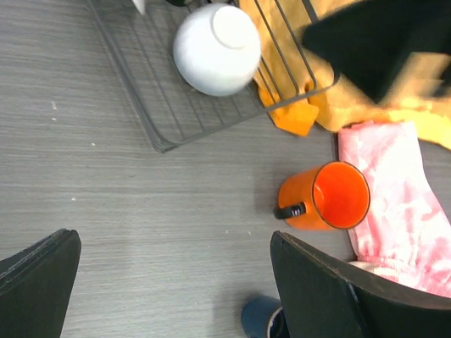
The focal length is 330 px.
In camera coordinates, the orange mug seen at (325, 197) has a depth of 49 centimetres.
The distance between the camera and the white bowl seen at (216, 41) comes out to 39 centimetres.
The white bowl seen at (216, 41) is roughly 11 centimetres across.
